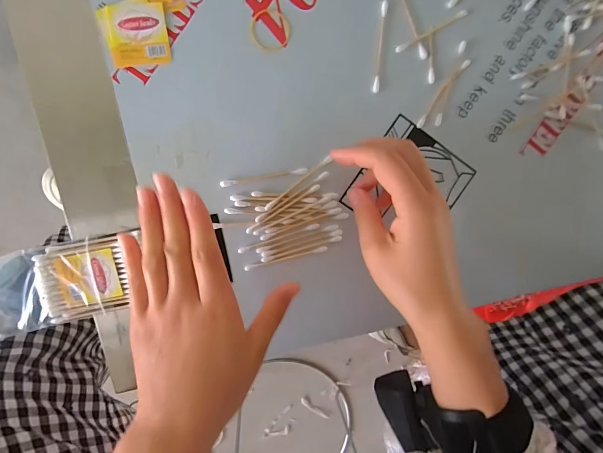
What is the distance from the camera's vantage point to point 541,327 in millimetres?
343

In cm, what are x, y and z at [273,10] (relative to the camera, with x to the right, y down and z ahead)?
(-2.3, -17.2, 26.2)

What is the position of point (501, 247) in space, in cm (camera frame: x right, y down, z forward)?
(24.3, 2.6, 39.9)

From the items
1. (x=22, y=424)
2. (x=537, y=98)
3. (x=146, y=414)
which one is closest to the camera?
(x=146, y=414)

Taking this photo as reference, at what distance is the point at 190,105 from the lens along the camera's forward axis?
10.31 inches

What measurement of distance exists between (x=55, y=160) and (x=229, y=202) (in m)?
0.136

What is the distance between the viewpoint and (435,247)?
21.3 cm

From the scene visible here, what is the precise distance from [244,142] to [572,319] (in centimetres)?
36.2

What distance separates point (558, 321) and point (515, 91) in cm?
23.3

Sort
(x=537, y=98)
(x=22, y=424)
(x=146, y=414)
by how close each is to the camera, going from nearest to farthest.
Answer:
(x=146, y=414), (x=22, y=424), (x=537, y=98)

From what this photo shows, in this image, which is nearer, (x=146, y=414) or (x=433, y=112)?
(x=146, y=414)

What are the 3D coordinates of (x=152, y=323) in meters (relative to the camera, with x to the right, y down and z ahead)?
(-0.099, 0.064, 0.215)

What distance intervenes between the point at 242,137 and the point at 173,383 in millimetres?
185

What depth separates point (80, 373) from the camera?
1.059 ft

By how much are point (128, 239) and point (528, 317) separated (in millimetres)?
400

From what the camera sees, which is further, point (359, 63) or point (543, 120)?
point (543, 120)

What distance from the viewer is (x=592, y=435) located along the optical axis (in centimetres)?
23.7

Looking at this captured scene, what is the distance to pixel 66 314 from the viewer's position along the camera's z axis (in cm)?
26.0

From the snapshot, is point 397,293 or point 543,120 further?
point 543,120

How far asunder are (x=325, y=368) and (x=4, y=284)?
67.1 centimetres

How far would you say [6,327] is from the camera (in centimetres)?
25.5

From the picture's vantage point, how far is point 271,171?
272 mm

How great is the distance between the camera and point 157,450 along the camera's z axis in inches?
7.57
